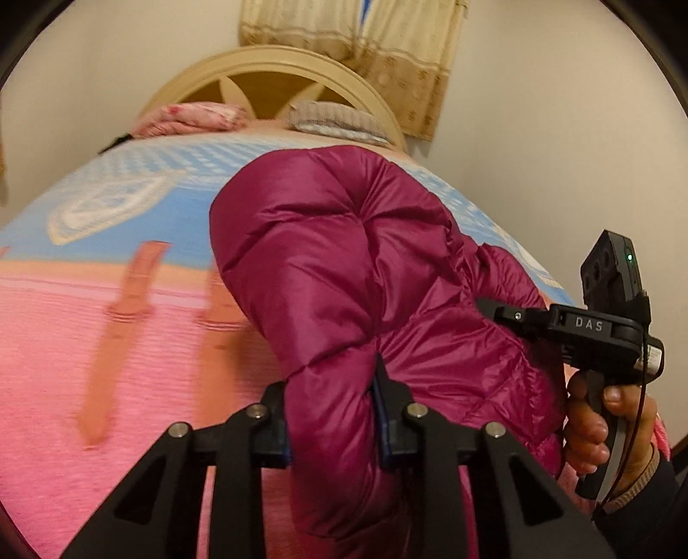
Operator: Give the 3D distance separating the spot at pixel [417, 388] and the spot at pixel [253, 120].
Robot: around 1598mm
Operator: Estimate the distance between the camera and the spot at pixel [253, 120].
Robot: around 1228mm
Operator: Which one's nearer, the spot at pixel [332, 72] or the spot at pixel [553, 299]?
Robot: the spot at pixel [553, 299]
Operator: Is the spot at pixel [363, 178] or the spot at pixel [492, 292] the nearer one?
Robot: the spot at pixel [363, 178]
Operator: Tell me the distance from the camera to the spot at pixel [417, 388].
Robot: around 128mm
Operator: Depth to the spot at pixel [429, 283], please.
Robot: around 162mm
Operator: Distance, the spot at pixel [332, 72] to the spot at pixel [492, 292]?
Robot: around 1595mm
